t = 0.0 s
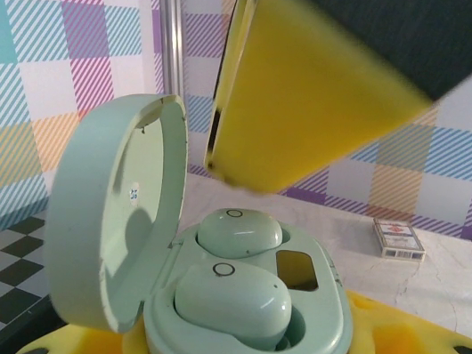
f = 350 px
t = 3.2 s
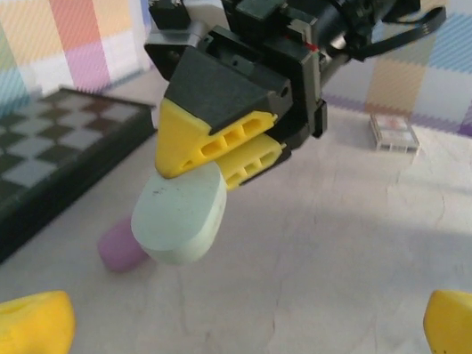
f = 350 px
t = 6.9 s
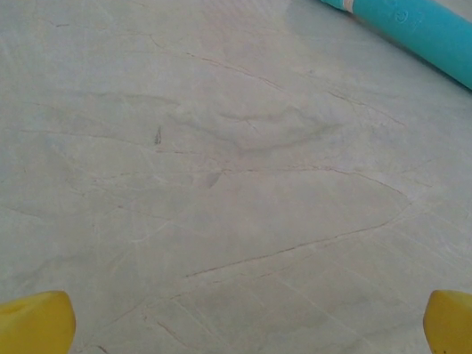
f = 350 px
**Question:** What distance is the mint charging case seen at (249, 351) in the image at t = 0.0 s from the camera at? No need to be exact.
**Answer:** Looks like 0.05 m.

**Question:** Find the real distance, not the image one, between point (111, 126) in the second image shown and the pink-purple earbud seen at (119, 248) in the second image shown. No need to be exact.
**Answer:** I'd say 0.21 m.

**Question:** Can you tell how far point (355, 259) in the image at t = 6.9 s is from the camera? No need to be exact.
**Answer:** Looks like 0.16 m.

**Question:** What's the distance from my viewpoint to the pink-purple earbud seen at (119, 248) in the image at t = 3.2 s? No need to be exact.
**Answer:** It's about 0.32 m away.

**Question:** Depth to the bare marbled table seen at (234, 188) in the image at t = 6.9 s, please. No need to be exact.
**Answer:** Maybe 0.18 m.

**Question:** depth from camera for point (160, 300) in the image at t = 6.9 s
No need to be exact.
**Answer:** About 0.14 m from the camera.

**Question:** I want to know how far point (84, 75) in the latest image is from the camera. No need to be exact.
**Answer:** Estimated at 0.23 m.

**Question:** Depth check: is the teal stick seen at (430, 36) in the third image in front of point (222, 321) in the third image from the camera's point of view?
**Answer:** no

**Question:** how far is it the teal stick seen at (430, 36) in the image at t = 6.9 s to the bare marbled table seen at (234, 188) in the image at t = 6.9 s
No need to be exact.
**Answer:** roughly 0.18 m

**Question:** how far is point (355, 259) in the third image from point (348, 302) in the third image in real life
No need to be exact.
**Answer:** 0.02 m

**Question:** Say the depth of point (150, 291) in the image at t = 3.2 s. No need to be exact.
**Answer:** 0.31 m or so.

